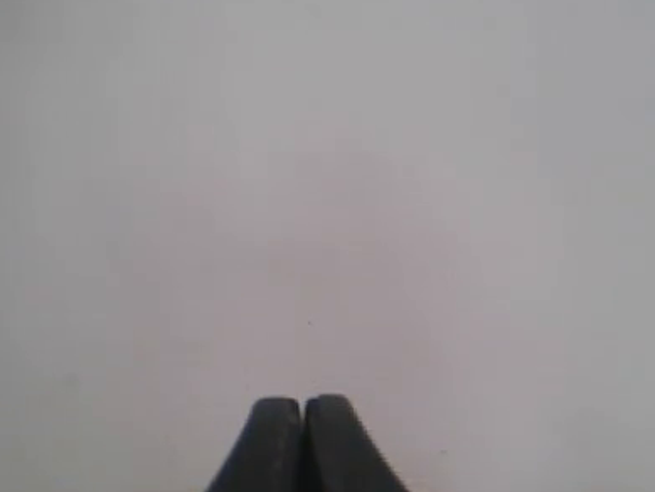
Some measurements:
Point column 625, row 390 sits 0.632 m from the camera.
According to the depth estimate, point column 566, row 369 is 0.636 m from the camera.
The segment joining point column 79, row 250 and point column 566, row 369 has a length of 0.396 m.
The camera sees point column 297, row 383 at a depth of 0.685 m.
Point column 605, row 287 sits 0.609 m from the camera.
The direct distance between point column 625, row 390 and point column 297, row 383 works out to 0.251 m.
